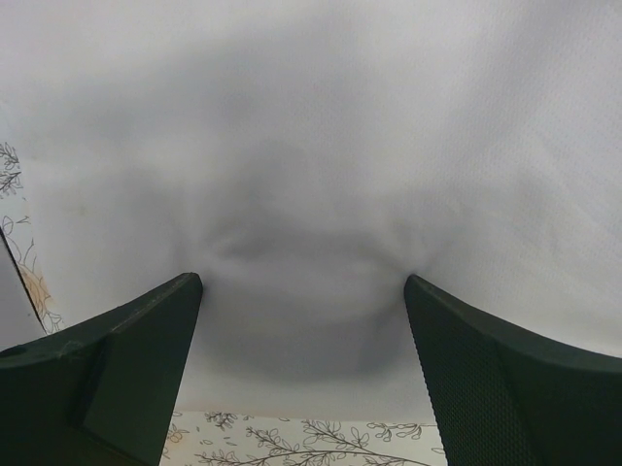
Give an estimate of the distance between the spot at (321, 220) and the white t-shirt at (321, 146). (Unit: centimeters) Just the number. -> 2.9
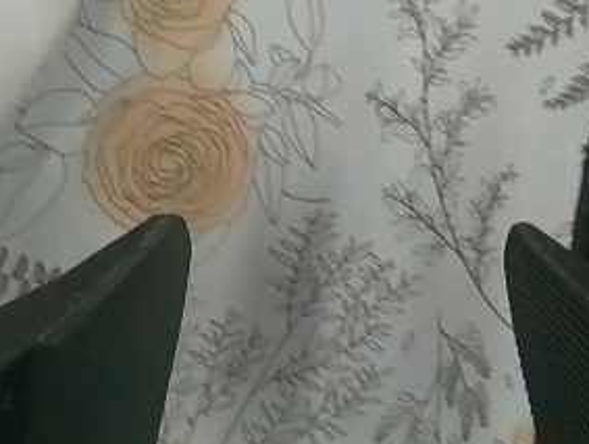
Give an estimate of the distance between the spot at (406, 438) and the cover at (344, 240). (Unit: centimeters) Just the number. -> 6.5
